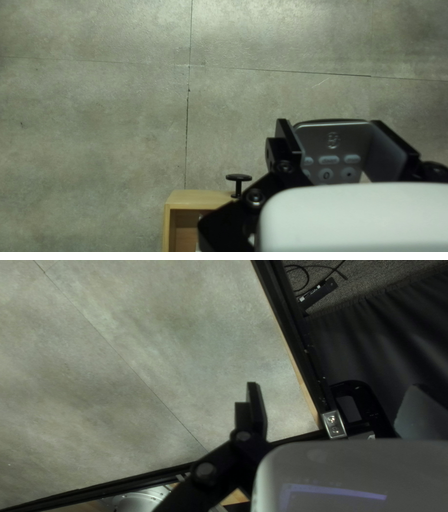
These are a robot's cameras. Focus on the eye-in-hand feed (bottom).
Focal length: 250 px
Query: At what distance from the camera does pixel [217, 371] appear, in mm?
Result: About 271 mm.
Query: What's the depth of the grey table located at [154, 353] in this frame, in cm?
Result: It's 26.5 cm away.
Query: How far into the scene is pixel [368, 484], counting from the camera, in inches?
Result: Its depth is about 2.7 in.
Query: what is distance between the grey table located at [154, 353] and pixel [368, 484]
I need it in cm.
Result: roughly 23.5 cm
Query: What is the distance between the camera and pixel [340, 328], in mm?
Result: Depth: 893 mm.
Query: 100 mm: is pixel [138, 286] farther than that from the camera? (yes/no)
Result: yes
